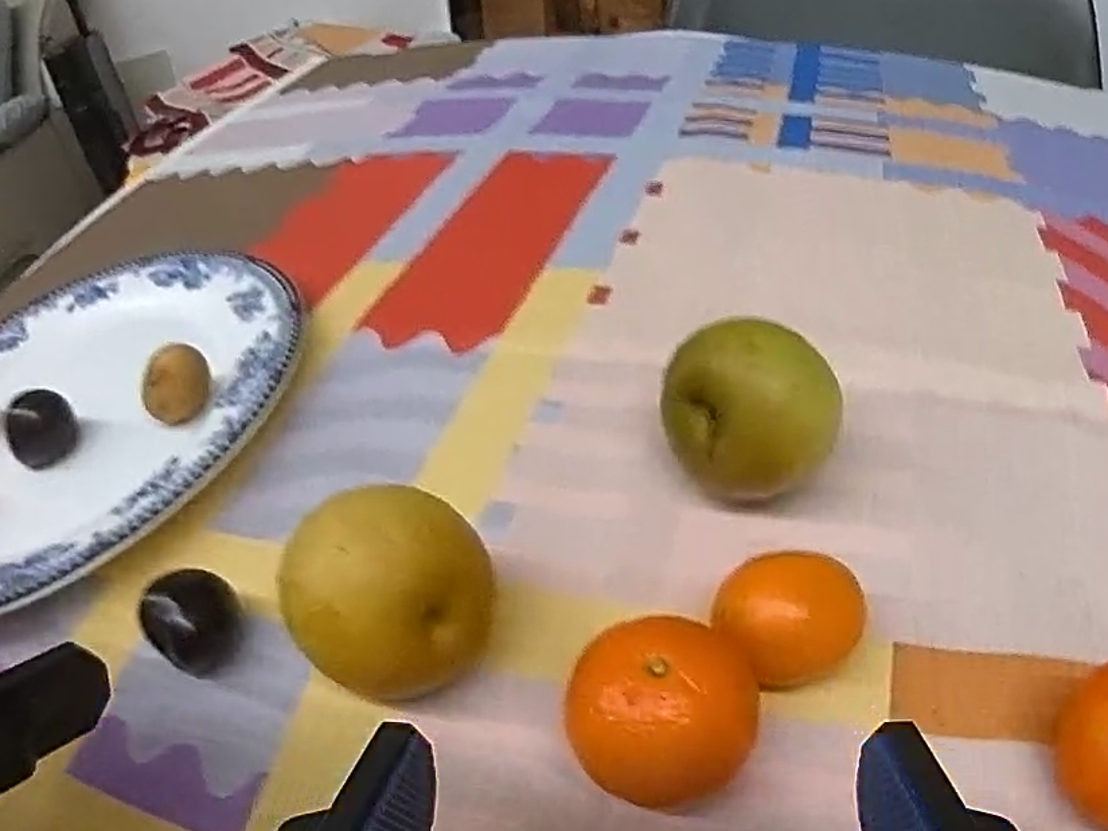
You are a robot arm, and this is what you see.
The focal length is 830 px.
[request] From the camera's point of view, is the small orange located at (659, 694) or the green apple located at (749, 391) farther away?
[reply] the green apple
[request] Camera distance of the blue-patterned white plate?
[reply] 227 millimeters
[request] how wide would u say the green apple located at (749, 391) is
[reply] 48 millimeters
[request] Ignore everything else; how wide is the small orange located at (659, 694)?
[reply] 38 millimeters
